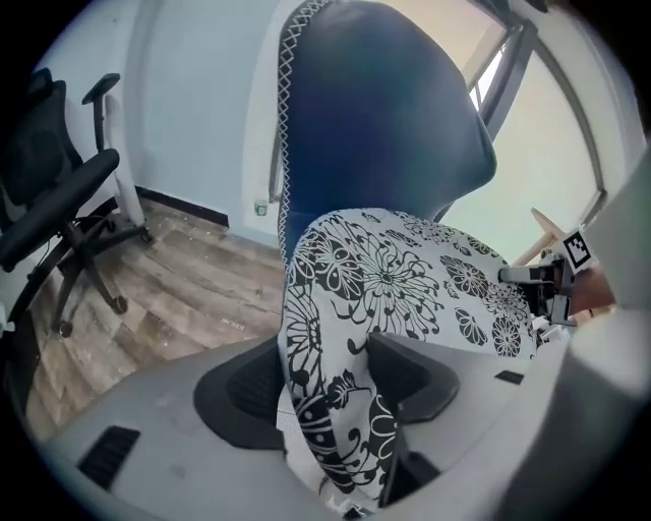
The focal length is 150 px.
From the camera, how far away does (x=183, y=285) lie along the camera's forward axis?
622mm

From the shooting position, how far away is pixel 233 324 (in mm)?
610

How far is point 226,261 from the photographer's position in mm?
778

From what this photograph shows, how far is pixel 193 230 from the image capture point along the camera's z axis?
0.782 m

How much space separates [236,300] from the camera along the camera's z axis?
2.224ft
